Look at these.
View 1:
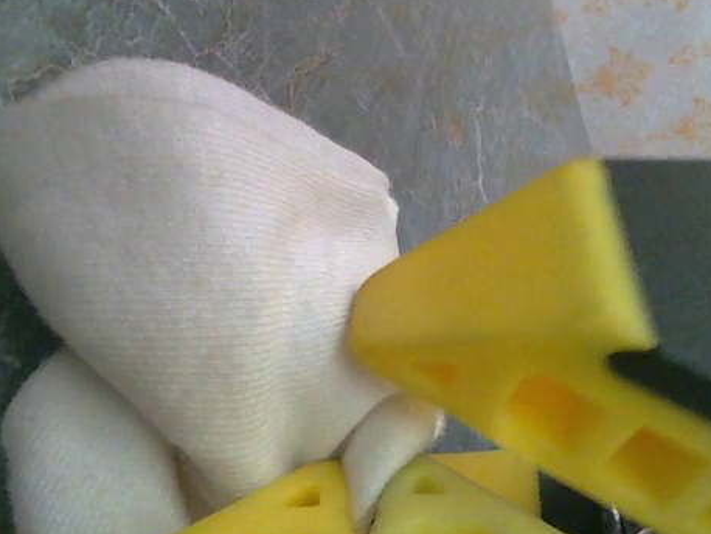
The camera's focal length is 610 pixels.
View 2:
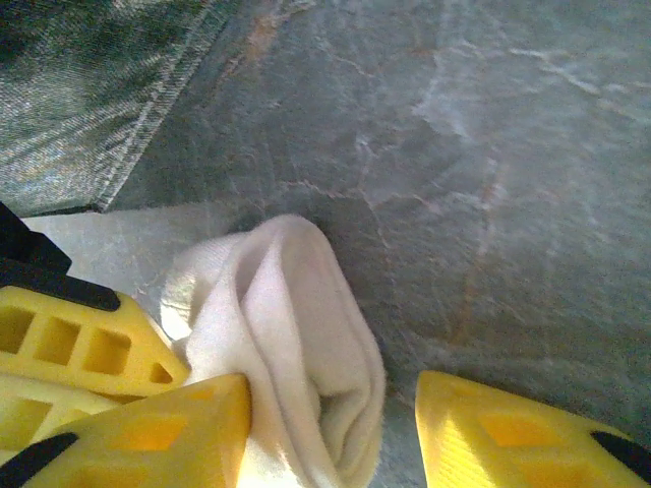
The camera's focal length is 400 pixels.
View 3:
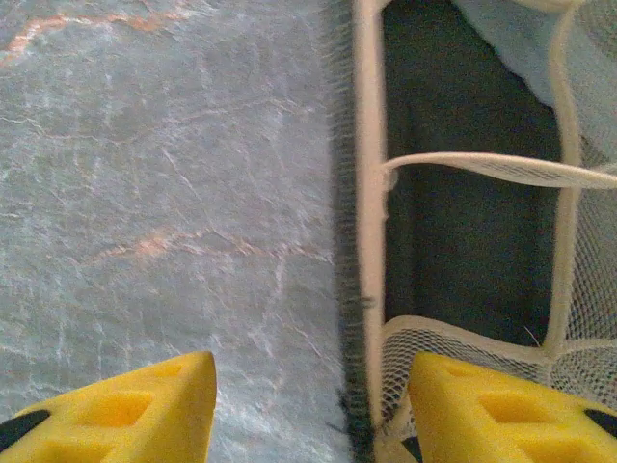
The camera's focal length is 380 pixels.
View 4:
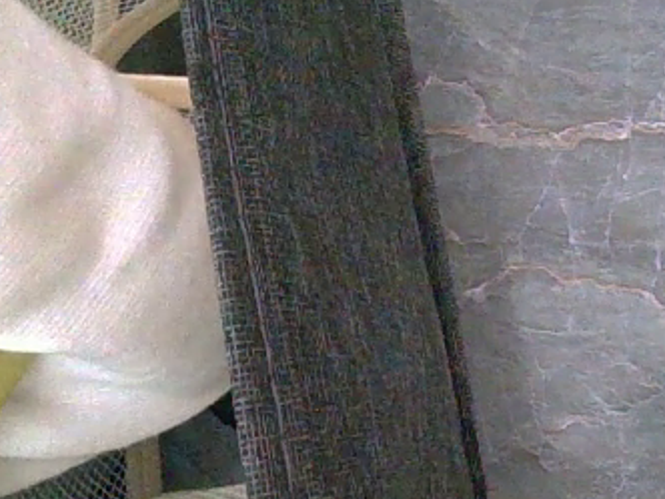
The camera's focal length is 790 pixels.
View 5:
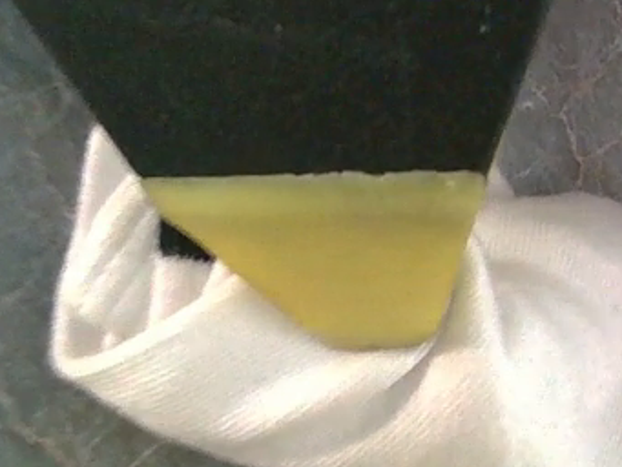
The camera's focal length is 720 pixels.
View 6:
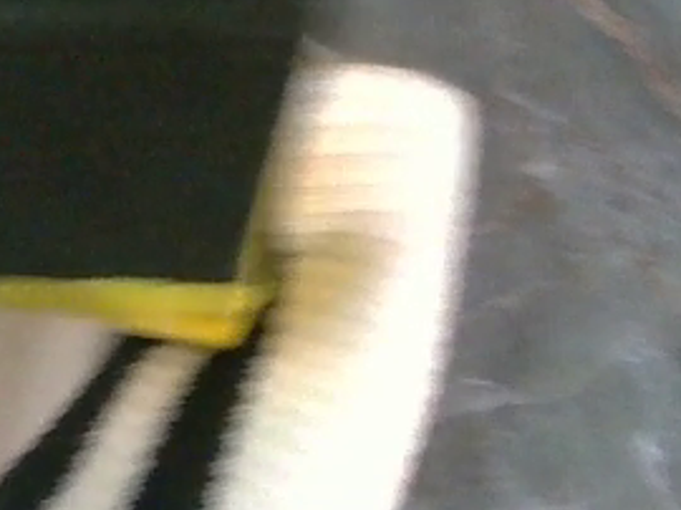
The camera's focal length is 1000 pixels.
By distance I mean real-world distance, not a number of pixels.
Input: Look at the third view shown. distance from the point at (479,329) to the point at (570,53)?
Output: 4.6 in.
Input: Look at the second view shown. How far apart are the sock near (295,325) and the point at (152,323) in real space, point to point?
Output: 1.9 in.
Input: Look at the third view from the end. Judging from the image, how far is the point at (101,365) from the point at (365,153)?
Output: 2.5 in.
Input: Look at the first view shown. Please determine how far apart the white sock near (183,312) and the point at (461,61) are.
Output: 9.0 in.
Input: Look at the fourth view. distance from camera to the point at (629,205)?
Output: 7.0 in.
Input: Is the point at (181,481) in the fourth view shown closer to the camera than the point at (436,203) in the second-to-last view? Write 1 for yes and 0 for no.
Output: 0
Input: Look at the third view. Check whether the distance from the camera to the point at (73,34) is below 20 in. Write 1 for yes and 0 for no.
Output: 1
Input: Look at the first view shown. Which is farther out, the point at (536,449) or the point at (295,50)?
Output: The point at (295,50).
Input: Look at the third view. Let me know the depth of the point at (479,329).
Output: 6.2 in.
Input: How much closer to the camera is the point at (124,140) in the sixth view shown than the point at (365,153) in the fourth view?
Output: 3.1 in.
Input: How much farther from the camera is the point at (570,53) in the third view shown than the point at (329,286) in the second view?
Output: 1.9 in.
